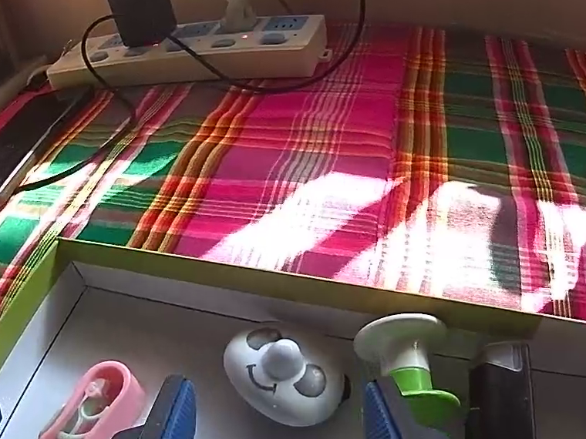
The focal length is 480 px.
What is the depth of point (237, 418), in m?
0.172
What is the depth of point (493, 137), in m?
0.263
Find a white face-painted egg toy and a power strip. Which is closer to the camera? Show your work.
White face-painted egg toy: at (284, 373), depth ≈ 15.7 cm
Power strip: at (288, 43), depth ≈ 32.5 cm
Comparison: 15.7 < 32.5
Closer to the camera: white face-painted egg toy
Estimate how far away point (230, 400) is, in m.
0.177
